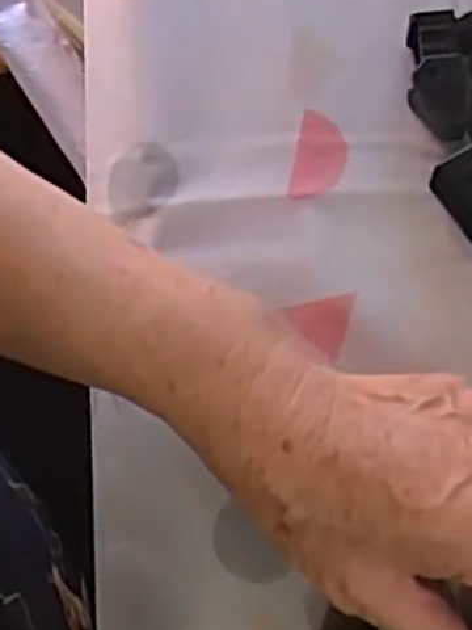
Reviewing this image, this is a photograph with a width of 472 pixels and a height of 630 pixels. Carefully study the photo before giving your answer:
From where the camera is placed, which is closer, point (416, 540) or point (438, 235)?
point (416, 540)

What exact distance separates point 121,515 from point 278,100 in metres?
0.17

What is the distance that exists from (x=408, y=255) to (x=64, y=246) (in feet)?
0.44

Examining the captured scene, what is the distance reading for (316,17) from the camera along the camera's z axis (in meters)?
0.38

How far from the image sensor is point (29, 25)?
1.514ft

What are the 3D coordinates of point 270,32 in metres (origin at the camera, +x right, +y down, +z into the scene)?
(0.014, -0.118, 0.384)

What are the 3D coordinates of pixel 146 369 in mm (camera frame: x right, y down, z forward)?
(-27, 16, 293)

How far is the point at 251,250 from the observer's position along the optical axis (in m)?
0.36

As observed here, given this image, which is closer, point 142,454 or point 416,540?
point 416,540

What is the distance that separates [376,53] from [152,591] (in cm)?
22.7

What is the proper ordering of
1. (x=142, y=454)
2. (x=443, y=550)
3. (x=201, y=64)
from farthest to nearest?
(x=201, y=64)
(x=142, y=454)
(x=443, y=550)

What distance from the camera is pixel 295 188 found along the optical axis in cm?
36.5

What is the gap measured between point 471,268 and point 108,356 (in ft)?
0.48

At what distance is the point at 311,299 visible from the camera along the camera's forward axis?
0.35 meters

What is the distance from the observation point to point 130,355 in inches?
11.54

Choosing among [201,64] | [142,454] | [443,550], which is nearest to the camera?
[443,550]

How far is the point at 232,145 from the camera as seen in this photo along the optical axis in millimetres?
371

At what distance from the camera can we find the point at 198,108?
1.241 feet

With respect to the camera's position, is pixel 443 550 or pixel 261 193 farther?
pixel 261 193

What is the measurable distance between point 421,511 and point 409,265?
110mm

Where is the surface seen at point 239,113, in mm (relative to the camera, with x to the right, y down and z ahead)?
(1, -81, 375)

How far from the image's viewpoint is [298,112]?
14.75 inches

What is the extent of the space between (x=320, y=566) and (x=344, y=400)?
0.05 m
